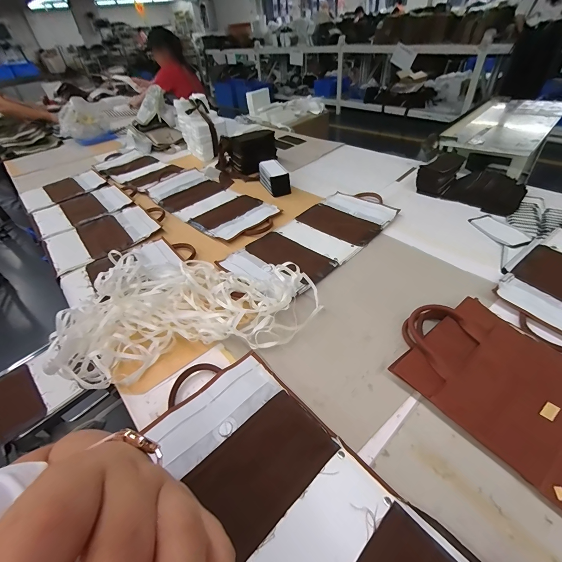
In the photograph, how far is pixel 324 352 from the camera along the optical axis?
0.539 meters

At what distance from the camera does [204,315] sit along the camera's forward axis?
57.1 centimetres

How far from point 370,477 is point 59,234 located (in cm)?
110.6

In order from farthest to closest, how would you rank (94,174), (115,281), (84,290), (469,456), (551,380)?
(94,174) > (84,290) > (115,281) > (551,380) > (469,456)

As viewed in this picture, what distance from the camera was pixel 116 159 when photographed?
1450 millimetres

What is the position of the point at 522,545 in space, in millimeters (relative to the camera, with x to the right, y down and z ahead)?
(275, 301, 328)

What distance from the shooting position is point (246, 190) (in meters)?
1.087

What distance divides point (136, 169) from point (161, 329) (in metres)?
1.090

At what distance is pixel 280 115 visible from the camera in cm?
184.0

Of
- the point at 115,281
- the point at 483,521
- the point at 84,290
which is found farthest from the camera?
the point at 84,290

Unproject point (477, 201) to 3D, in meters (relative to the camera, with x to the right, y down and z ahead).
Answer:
(0.596, -0.243, 0.878)

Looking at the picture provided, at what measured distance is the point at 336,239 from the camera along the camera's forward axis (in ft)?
2.699

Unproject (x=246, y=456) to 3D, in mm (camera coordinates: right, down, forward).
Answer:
(-48, 249, 409)

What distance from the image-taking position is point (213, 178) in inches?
46.28

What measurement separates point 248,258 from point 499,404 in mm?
588

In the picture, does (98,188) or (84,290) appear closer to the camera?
(84,290)

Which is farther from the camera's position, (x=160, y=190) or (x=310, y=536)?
(x=160, y=190)

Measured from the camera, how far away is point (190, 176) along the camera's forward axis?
1158mm

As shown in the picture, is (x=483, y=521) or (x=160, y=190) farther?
(x=160, y=190)

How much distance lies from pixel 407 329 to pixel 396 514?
28.8cm

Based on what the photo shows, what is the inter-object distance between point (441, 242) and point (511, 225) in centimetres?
20.8

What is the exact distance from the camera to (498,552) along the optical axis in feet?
1.057

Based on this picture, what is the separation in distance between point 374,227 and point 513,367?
48.9 cm
